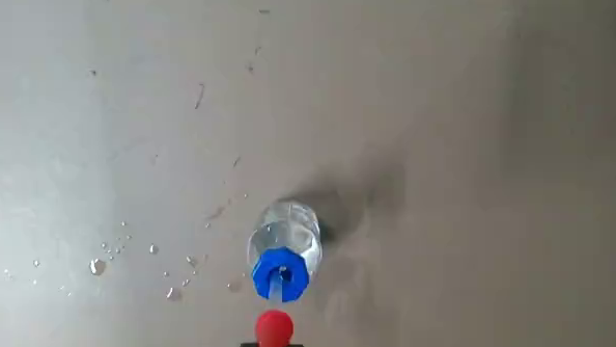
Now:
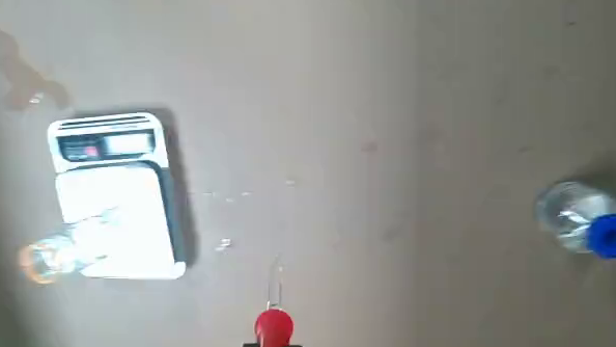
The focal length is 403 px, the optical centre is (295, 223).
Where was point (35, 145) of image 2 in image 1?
out of view
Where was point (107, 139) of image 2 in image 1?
out of view
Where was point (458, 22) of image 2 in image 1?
[133, 1]
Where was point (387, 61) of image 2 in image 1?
[53, 48]
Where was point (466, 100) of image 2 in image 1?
[158, 101]
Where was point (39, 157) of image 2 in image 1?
out of view
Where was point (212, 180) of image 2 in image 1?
out of view
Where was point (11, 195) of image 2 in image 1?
out of view
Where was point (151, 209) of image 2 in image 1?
out of view
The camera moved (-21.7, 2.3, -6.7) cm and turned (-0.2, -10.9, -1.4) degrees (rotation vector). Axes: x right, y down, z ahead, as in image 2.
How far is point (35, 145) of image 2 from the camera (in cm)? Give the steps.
In image 1: out of view, so can't triangulate
Depth ≈ 51.7 cm
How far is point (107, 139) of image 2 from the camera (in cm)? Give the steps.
In image 1: out of view, so can't triangulate
Depth ≈ 47.2 cm
